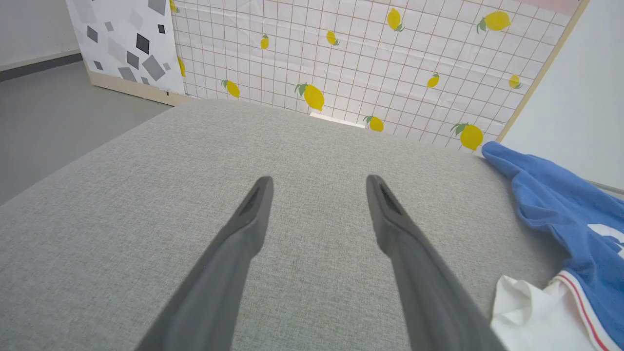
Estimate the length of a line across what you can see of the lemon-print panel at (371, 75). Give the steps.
Physical span ≈ 124.8 cm
Endpoints: (185, 75), (542, 75)
Apparent span = 542 - 185 = 357 px
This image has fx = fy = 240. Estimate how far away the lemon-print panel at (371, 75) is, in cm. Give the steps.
Depth = focal length * physical span / apparent span = 240 * 124.8 / 357 = 83.9 cm
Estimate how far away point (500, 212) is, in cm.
26.0
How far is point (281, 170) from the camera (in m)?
0.266
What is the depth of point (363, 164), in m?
0.297
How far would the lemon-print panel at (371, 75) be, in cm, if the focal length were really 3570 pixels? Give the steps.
Depth = focal length * physical span / apparent span = 3570 * 124.8 / 357 = 1248.0 cm
